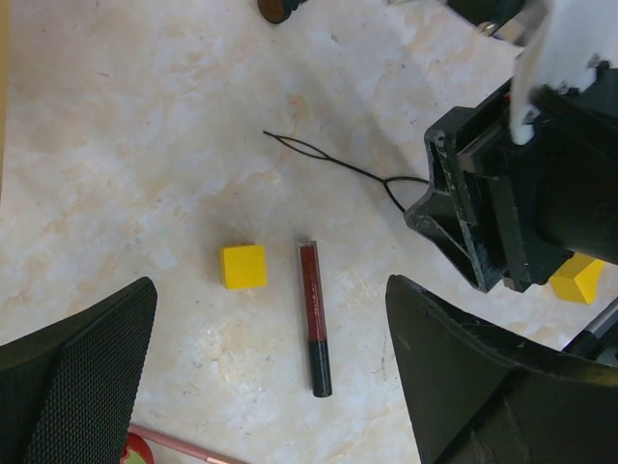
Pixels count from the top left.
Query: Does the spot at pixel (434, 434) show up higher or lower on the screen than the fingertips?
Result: lower
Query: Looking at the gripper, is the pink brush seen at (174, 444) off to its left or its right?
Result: left
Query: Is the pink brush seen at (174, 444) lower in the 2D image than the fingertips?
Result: yes
